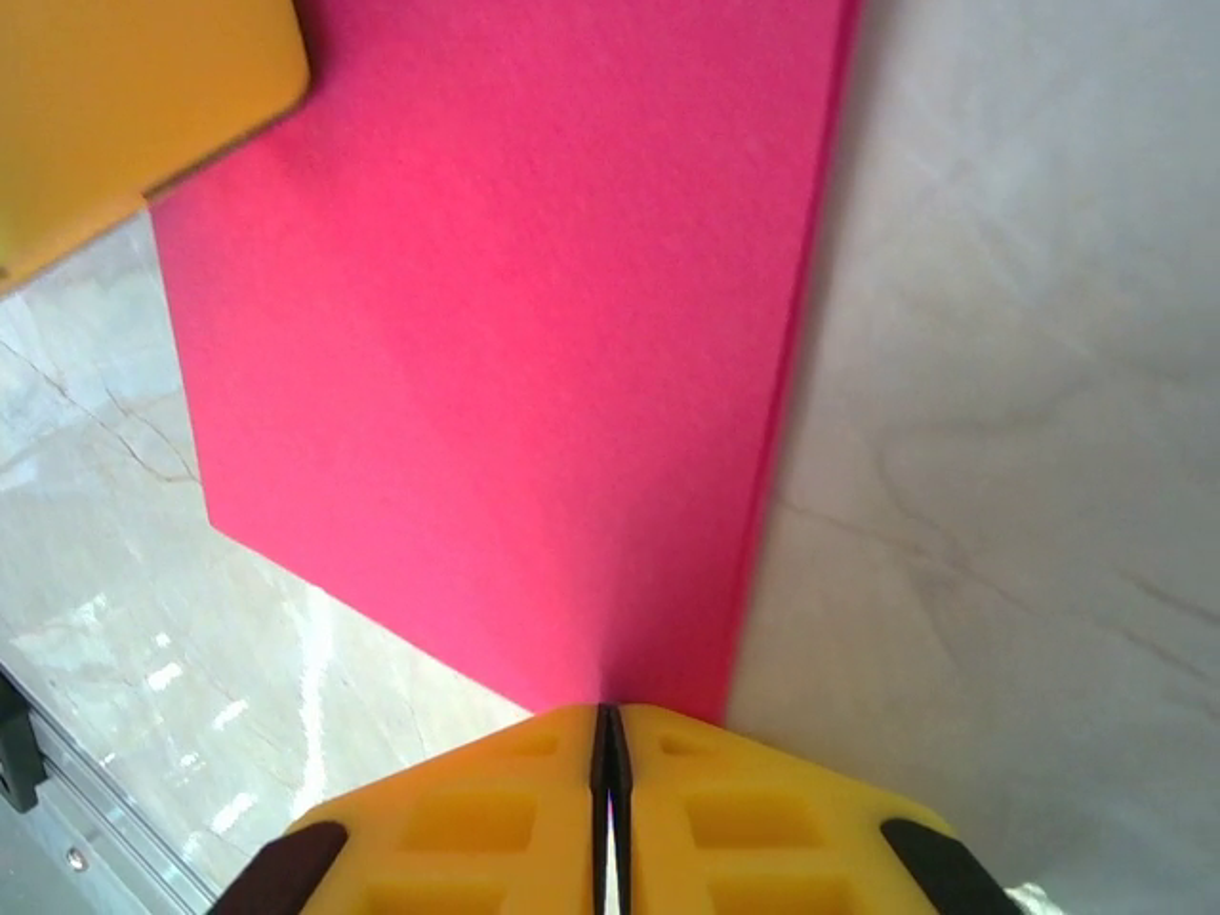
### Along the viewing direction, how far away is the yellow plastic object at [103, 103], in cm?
About 5.7 centimetres.

